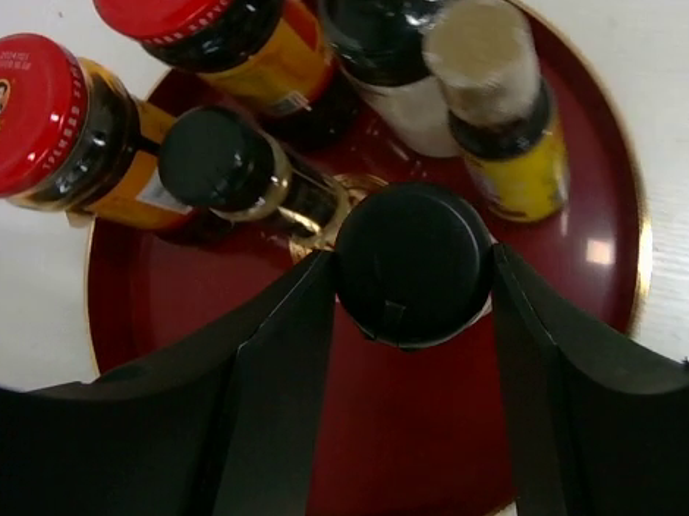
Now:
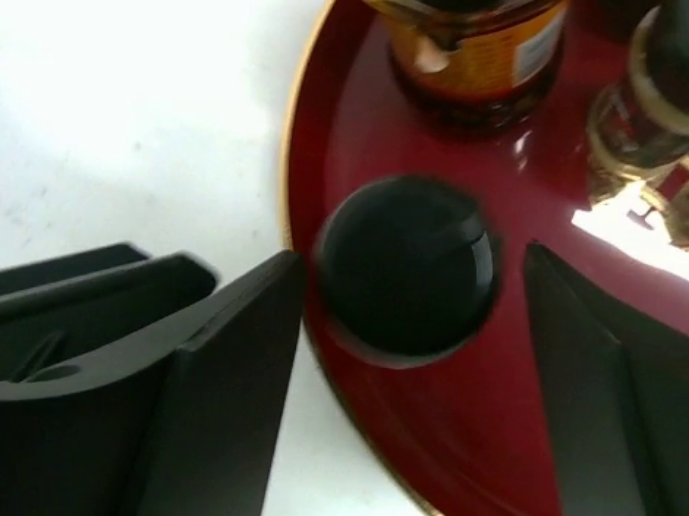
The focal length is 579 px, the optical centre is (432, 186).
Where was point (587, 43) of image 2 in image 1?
hidden
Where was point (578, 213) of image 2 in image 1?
hidden
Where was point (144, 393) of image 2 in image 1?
on the gripper
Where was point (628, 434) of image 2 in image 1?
on the gripper
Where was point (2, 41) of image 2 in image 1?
out of view
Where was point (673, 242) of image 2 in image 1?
hidden
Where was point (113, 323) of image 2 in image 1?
out of view
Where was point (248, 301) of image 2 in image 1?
on the gripper
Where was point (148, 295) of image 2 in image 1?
out of view
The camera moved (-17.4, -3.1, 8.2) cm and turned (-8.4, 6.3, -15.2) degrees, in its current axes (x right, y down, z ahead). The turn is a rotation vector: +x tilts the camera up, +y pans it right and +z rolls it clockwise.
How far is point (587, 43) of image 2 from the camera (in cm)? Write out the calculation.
Match in image 1: hidden, so can't triangulate
Estimated depth: about 23.6 cm
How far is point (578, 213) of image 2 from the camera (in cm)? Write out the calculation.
Match in image 1: hidden, so can't triangulate
Estimated depth: about 22.6 cm
